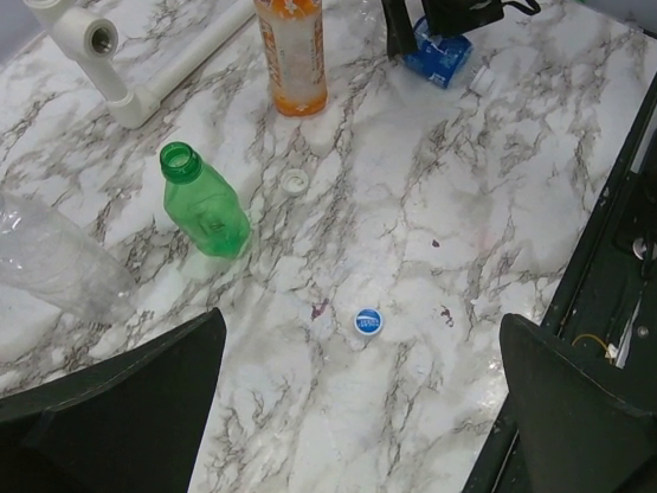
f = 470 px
The green bottle lies, in relation to the cap at x=369, y=321, on the left side of it in the image.
Sliding the green bottle over to the cap at x=369, y=321 would move it in the image in this vertical direction: down.
